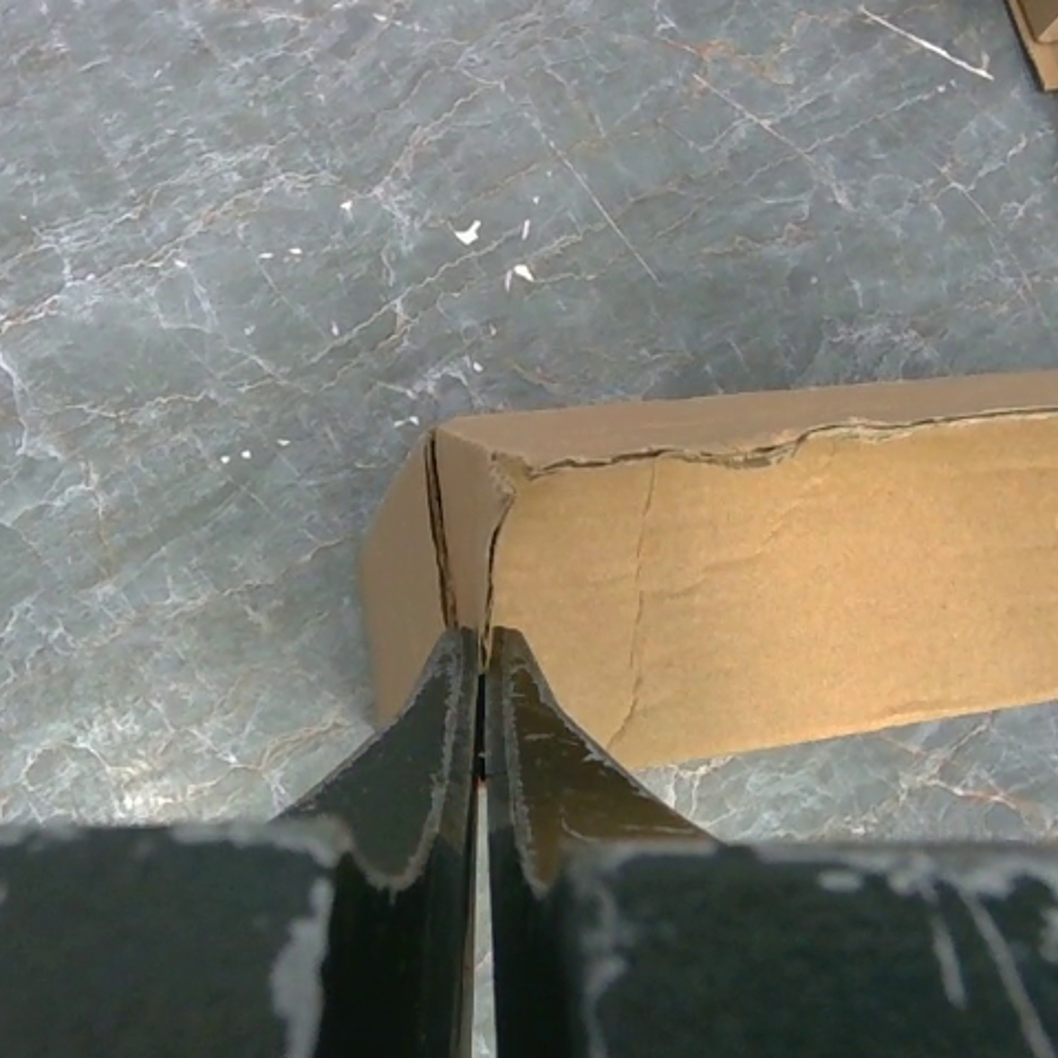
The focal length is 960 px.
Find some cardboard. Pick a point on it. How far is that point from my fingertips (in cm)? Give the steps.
Where the fingertips would meet: pixel (483, 651), depth ≈ 14.9 cm
Cardboard: pixel (814, 563), depth ≈ 17.5 cm
Forward = object depth − fingertip depth = 17.5 − 14.9 = 2.6 cm
Right of the fingertips ≈ 6.1 cm
Down from the fingertips ≈ -1.3 cm
Total distance = √(forward² + right² + down²) = √(2.6² + 6.1² + (-1.3)²) = 6.8 cm
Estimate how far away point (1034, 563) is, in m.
0.185
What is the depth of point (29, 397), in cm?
32.2
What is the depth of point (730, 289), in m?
0.381
